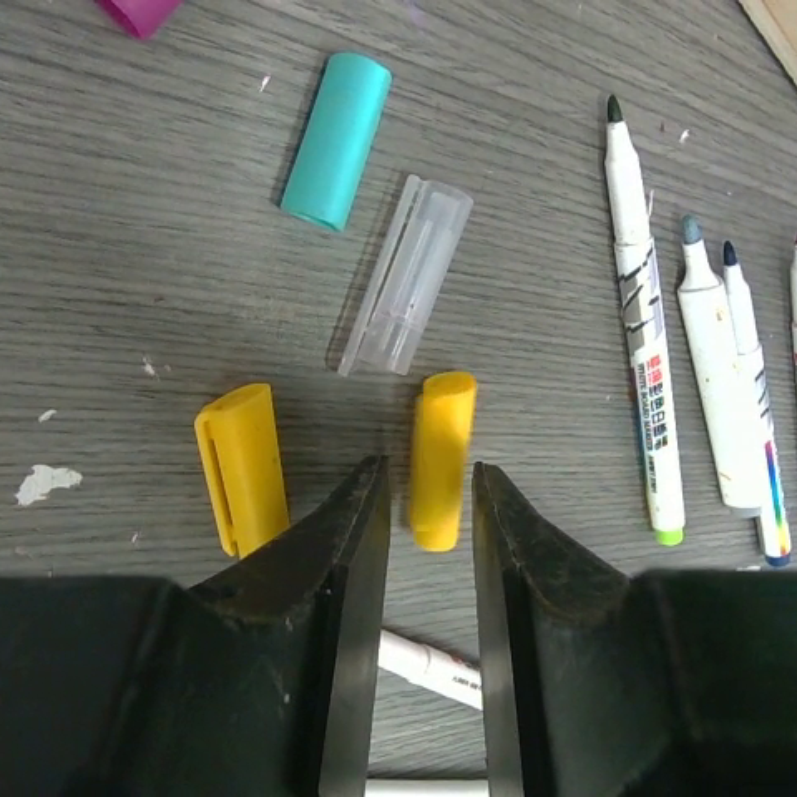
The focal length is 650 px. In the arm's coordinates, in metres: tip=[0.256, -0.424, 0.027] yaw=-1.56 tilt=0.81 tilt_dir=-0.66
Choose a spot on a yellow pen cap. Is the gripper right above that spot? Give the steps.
Yellow pen cap: pixel (442, 452)
Spot straight below the gripper: (427, 474)
Error right in the picture ~ 0.000 m
Error up in the picture ~ 0.007 m
Picture right, in the arm's axes = (cos(yaw), sin(yaw)) = (cos(-1.56), sin(-1.56)) = (0.011, -1.000)
Picture up, in the arm's axes = (-sin(yaw), cos(yaw)) = (1.000, 0.011)
Move = error right * picture right + error up * picture up = 0.000 * (0.011, -1.000) + 0.007 * (1.000, 0.011) = (0.007, 0.000) m
Goal = tip + move = (0.256, -0.424) + (0.007, 0.000) = (0.263, -0.424) m
Length of the move = sqrt(0.007**2 + 0.000**2) = 0.007 m
Lined up (within 0.02 m)? 0.007 < 0.02, so yes
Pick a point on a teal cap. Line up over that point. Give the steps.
Teal cap: pixel (336, 138)
Spot straight below the gripper: (427, 474)
Error right in the picture ~ -0.022 m
Error up in the picture ~ 0.070 m
Picture right, in the arm's axes = (cos(yaw), sin(yaw)) = (cos(-1.56), sin(-1.56)) = (0.011, -1.000)
Picture up, in the arm's axes = (-sin(yaw), cos(yaw)) = (1.000, 0.011)
Move = error right * picture right + error up * picture up = -0.022 * (0.011, -1.000) + 0.070 * (1.000, 0.011) = (0.070, 0.023) m
Goal = tip + move = (0.256, -0.424) + (0.070, 0.023) = (0.326, -0.401) m
Length of the move = sqrt(0.070**2 + 0.023**2) = 0.074 m
Lined up already (within 0.02 m)? 0.074 >= 0.02, so no
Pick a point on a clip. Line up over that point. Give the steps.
Clip: pixel (238, 469)
Spot straight below the gripper: (427, 474)
Error right in the picture ~ -0.043 m
Error up in the picture ~ 0.010 m
Picture right, in the arm's axes = (cos(yaw), sin(yaw)) = (cos(-1.56), sin(-1.56)) = (0.011, -1.000)
Picture up, in the arm's axes = (-sin(yaw), cos(yaw)) = (1.000, 0.011)
Move = error right * picture right + error up * picture up = -0.043 * (0.011, -1.000) + 0.010 * (1.000, 0.011) = (0.010, 0.043) m
Goal = tip + move = (0.256, -0.424) + (0.010, 0.043) = (0.266, -0.381) m
Length of the move = sqrt(0.010**2 + 0.043**2) = 0.044 m
Lined up already (within 0.02 m)? 0.044 >= 0.02, so no
